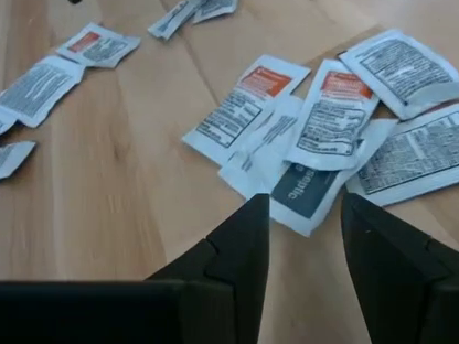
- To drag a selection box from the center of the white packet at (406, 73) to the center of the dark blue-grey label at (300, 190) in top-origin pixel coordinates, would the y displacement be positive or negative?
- Positive
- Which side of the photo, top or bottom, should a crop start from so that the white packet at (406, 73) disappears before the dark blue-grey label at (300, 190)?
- Top
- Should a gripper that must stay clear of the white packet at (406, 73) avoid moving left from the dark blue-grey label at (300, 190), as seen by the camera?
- No
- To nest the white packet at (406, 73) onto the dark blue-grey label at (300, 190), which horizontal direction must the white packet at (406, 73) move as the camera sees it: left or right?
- Left
